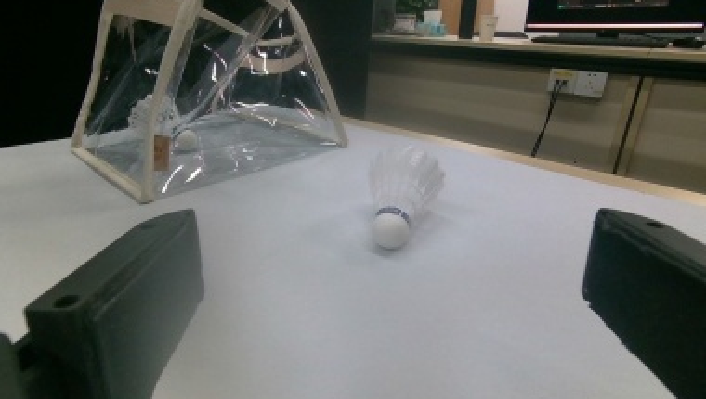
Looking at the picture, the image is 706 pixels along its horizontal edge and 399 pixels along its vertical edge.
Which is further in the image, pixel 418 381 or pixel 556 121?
pixel 556 121

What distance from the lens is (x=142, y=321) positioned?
6.0 cm

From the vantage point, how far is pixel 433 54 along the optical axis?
1589 millimetres

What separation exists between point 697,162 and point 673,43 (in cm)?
39.4

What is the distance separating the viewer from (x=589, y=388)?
17.9cm

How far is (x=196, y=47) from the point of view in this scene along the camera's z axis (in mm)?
347

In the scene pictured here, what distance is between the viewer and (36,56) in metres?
0.670

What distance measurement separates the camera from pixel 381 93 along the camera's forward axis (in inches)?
71.14

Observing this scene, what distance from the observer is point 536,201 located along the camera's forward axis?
1.195 feet

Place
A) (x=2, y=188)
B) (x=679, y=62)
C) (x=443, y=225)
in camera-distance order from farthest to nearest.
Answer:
(x=679, y=62) → (x=2, y=188) → (x=443, y=225)

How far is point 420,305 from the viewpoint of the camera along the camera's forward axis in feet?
0.757

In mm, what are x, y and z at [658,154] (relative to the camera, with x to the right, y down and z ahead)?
(931, -136, 1212)

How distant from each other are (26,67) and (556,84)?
1.399 metres

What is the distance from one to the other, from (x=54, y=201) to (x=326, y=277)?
0.869ft

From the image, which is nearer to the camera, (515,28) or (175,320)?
(175,320)

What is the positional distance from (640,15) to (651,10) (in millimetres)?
33

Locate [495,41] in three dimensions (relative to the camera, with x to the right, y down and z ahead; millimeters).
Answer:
(509, -566, 1431)

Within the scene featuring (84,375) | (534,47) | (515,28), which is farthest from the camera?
(515,28)

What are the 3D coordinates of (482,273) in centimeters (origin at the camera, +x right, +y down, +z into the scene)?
(8.3, 4.8, 25.9)

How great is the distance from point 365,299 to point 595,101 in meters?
1.351

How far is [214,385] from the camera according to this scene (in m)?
0.180

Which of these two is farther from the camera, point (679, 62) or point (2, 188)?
point (679, 62)

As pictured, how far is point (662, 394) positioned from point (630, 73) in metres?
1.320
